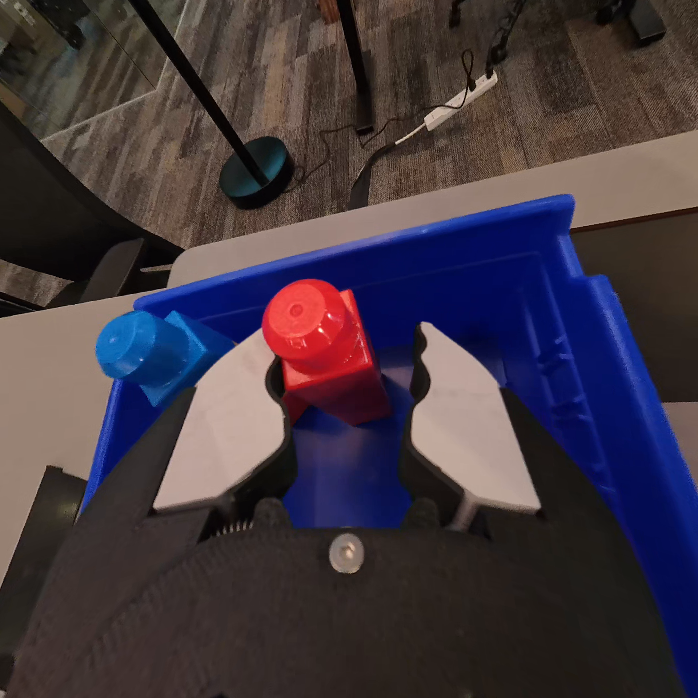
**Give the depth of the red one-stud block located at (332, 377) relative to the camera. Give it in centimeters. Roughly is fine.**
10 centimeters

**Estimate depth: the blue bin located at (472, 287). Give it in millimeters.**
150 millimeters

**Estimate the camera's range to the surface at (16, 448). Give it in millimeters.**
377 millimeters

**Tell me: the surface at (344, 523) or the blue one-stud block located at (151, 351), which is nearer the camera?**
the blue one-stud block located at (151, 351)

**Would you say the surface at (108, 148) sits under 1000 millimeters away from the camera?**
no

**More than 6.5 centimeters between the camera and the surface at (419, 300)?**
yes

